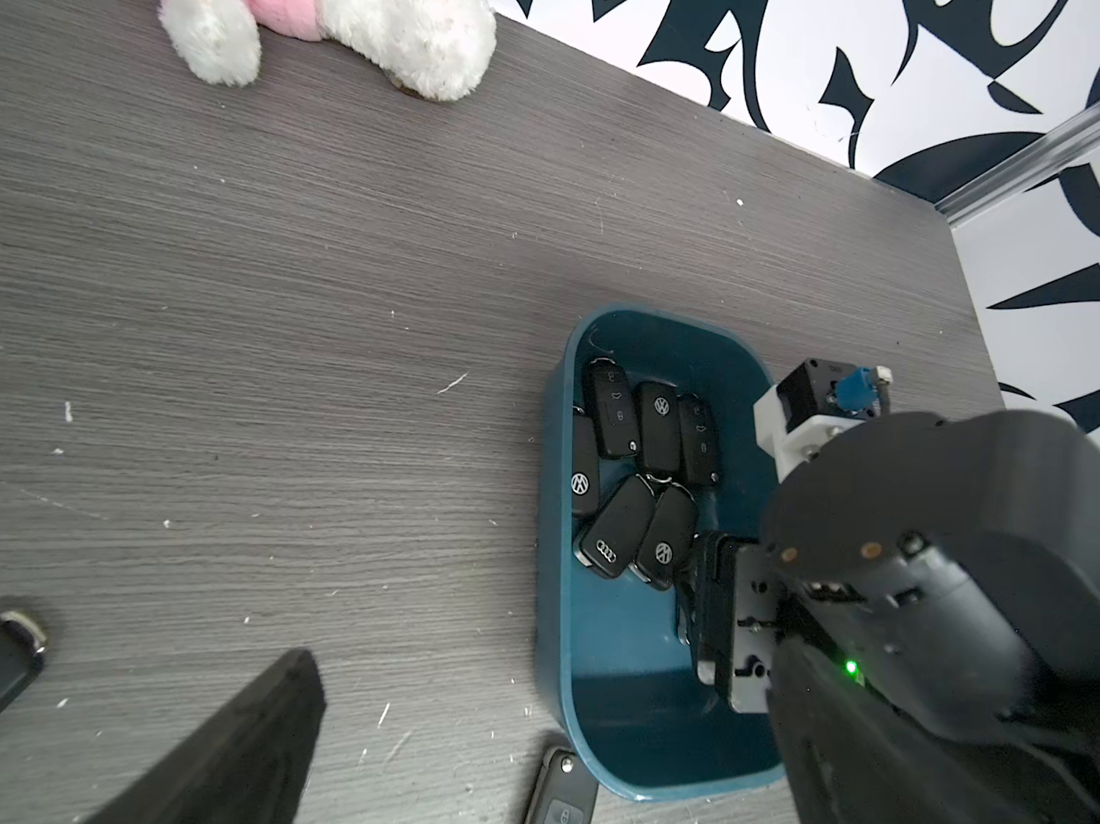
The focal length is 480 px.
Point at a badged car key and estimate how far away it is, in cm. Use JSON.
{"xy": [665, 548], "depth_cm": 31.5}
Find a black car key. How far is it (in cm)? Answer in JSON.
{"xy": [607, 544], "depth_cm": 29.6}
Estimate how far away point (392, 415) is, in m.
0.293
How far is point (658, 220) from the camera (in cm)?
44.6
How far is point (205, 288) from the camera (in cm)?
27.1
